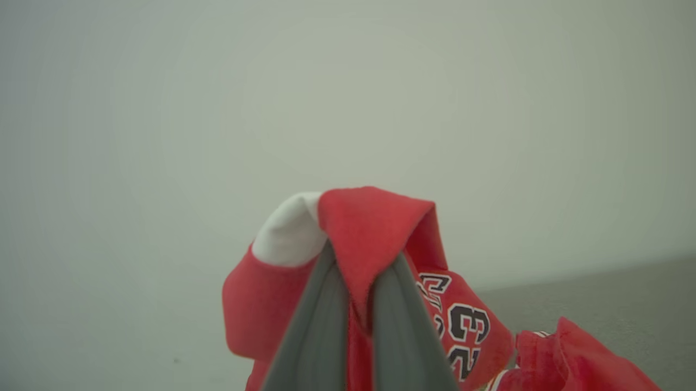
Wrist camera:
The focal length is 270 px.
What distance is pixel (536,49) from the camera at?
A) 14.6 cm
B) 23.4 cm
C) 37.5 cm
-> C)
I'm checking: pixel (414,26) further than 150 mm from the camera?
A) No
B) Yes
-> B)
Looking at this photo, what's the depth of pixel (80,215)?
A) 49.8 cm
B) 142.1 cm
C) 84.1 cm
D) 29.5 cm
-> A)
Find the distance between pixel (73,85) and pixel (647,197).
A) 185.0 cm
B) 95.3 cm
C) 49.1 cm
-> B)
